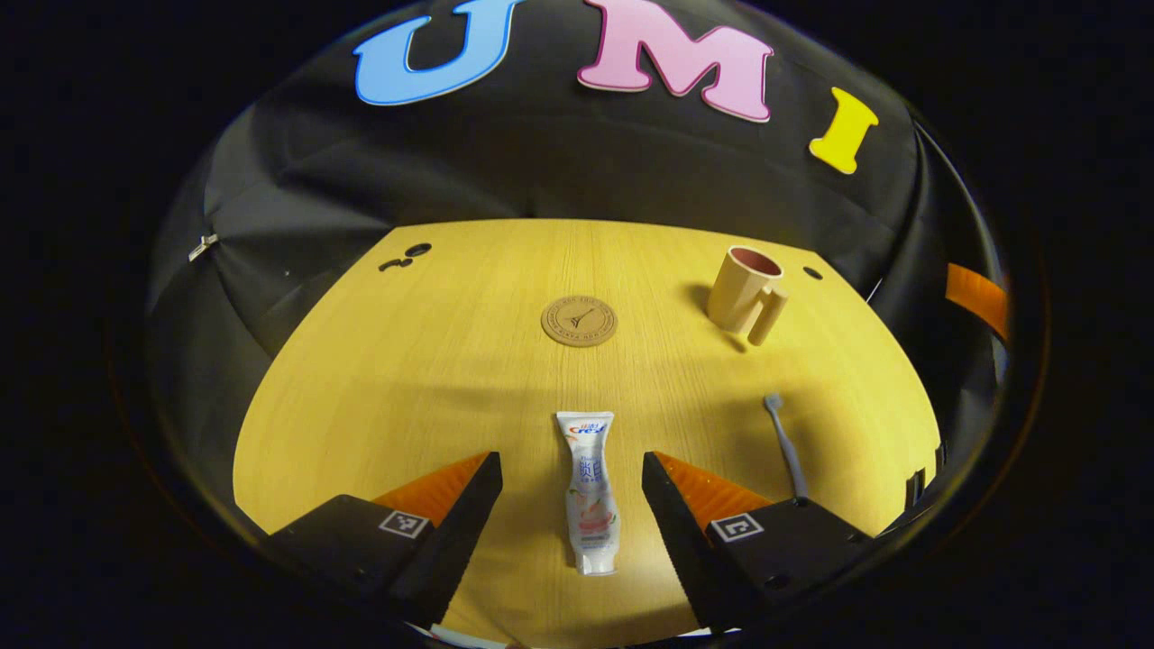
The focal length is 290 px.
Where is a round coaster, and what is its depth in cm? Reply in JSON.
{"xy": [579, 318], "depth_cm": 33.4}
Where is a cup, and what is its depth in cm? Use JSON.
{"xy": [751, 273], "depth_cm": 26.1}
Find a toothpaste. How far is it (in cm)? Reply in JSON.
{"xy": [595, 524], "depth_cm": 15.8}
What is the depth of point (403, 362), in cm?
26.5
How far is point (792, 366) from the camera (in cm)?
28.7
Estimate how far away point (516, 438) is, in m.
0.219
